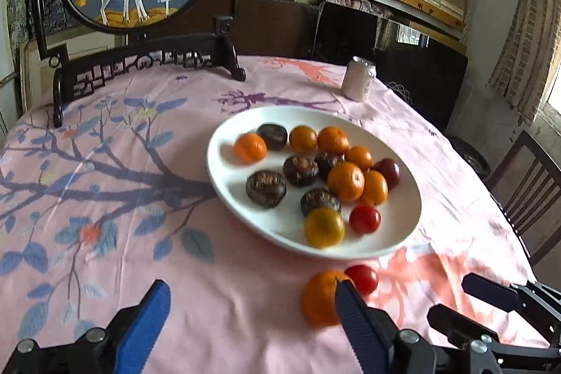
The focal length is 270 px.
With an aperture of 2.3 cm, is the gripper wide enough for the dark wrinkled fruit seen at (267, 188)? Reply YES or NO. -> NO
Hey, the place where the orange seen at (346, 179) is: how would the white plate seen at (281, 223) have to move to get there, in the camera's left/right, up/down and forward/back? In centimetres, please. -> right: 6.7 cm, then up: 4.5 cm, then forward: 0.2 cm
